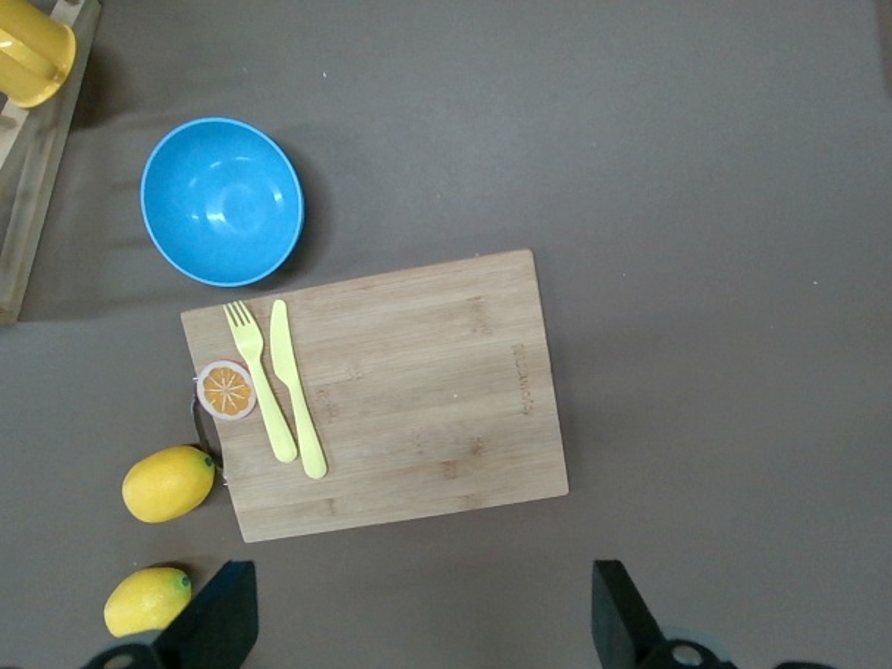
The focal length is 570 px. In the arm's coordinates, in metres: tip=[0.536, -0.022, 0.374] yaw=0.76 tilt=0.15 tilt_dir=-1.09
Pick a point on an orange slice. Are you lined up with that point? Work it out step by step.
Orange slice: at (224, 384)
Where the gripper would land: (466, 334)
Error right in the picture ≈ -0.228 m
Error up in the picture ≈ -0.045 m
Picture right, in the arm's axes = (cos(yaw), sin(yaw)) = (cos(0.76), sin(0.76)) = (0.725, 0.689)
Picture up, in the arm's axes = (-sin(yaw), cos(yaw)) = (-0.689, 0.725)
Move = error right × picture right + error up × picture up = -0.228 × (0.725, 0.689) + (-0.045) × (-0.689, 0.725) = (-0.134, -0.190) m
Goal = tip + move = (0.536, -0.022) + (-0.134, -0.190) = (0.402, -0.212) m
Distance to move = √((-0.134)² + (-0.190)²) = 0.232 m
Lined up (within 0.02 m)? 0.232 ≥ 0.02, so no
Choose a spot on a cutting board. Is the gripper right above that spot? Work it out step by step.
Cutting board: at (422, 362)
Where the gripper would land: (466, 334)
Error right in the picture ≈ -0.041 m
Error up in the picture ≈ -0.026 m
Picture right, in the arm's axes = (cos(yaw), sin(yaw)) = (cos(0.76), sin(0.76)) = (0.725, 0.689)
Picture up, in the arm's axes = (-sin(yaw), cos(yaw)) = (-0.689, 0.725)
Move = error right × picture right + error up × picture up = -0.041 × (0.725, 0.689) + (-0.026) × (-0.689, 0.725) = (-0.012, -0.047) m
Goal = tip + move = (0.536, -0.022) + (-0.012, -0.047) = (0.524, -0.069) m
Distance to move = √((-0.012)² + (-0.047)²) = 0.049 m
Lined up (within 0.02 m)? 0.049 ≥ 0.02, so no
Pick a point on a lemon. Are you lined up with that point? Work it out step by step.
Lemon: at (168, 483)
Where the gripper would land: (466, 334)
Error right in the picture ≈ -0.274 m
Error up in the picture ≈ -0.129 m
Picture right, in the arm's axes = (cos(yaw), sin(yaw)) = (cos(0.76), sin(0.76)) = (0.725, 0.689)
Picture up, in the arm's axes = (-sin(yaw), cos(yaw)) = (-0.689, 0.725)
Move = error right × picture right + error up × picture up = -0.274 × (0.725, 0.689) + (-0.129) × (-0.689, 0.725) = (-0.110, -0.282) m
Goal = tip + move = (0.536, -0.022) + (-0.110, -0.282) = (0.426, -0.304) m
Distance to move = √((-0.110)² + (-0.282)²) = 0.303 m
Lined up (within 0.02 m)? 0.303 ≥ 0.02, so no
